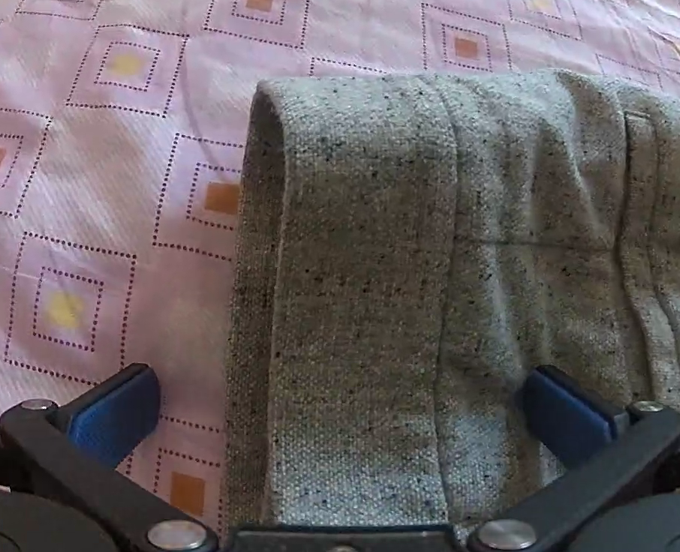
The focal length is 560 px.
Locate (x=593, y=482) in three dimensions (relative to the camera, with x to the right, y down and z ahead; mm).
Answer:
(36, 30, 71)

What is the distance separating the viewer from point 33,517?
0.060 m

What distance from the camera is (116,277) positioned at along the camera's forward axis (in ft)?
0.499

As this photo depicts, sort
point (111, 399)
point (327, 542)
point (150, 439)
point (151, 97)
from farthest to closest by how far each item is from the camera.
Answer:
point (151, 97), point (150, 439), point (111, 399), point (327, 542)

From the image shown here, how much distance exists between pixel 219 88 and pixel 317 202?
0.283 ft

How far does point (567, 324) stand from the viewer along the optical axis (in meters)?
0.146

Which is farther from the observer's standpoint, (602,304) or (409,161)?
(602,304)

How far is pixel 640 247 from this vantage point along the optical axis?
155 millimetres

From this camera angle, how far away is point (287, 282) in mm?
121

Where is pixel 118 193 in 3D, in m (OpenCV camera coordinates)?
(-0.068, -0.024, 0.161)

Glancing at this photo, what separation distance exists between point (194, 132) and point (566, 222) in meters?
0.117

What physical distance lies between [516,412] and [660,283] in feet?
0.218

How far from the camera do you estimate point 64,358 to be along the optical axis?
0.142 metres

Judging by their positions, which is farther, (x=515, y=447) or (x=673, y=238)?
(x=673, y=238)

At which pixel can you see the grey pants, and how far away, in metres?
(528, 277), 0.143 metres

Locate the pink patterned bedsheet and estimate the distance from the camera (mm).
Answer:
[40,89], 171 mm

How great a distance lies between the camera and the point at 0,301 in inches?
5.64

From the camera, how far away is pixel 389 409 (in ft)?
0.411

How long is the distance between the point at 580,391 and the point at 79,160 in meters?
0.157
